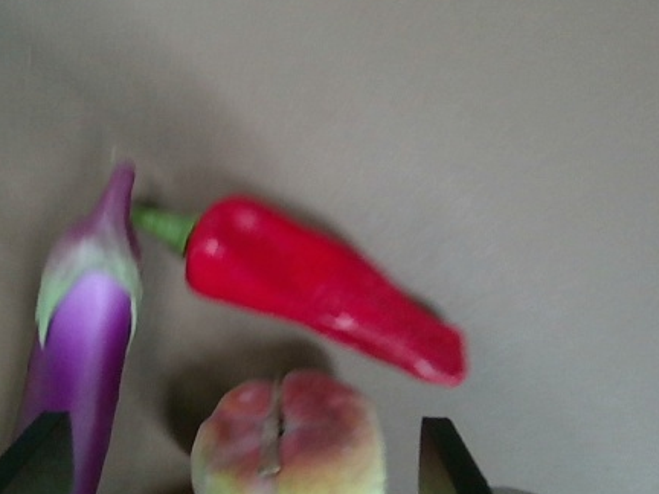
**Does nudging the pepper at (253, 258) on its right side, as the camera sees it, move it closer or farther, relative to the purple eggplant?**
closer

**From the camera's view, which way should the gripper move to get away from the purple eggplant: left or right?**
right

